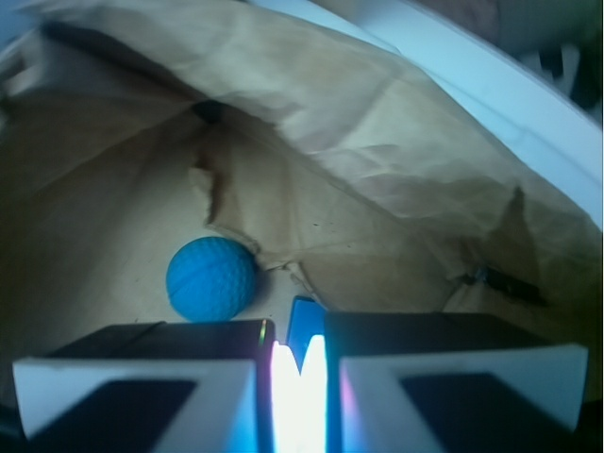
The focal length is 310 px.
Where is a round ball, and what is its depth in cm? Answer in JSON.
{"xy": [210, 278], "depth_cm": 14.1}
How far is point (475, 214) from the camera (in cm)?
6.8
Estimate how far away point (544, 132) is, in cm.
16.6
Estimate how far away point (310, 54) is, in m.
0.060
